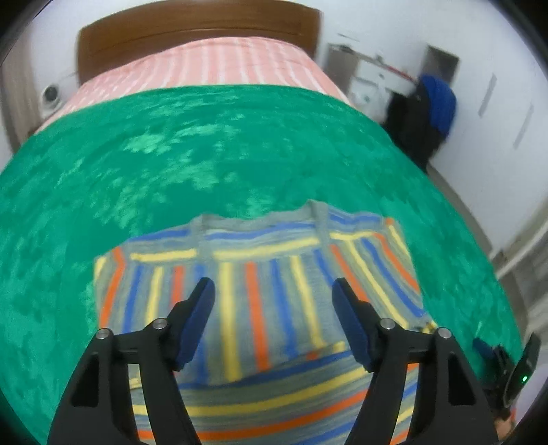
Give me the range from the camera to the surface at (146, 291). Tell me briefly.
The camera is 0.187 m from the surface at (146, 291).
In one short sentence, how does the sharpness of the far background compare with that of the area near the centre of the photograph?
The far background is blurrier than the area near the centre.
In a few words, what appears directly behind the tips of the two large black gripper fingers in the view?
Multicoloured striped fabric
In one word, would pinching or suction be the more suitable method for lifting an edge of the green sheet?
Pinching
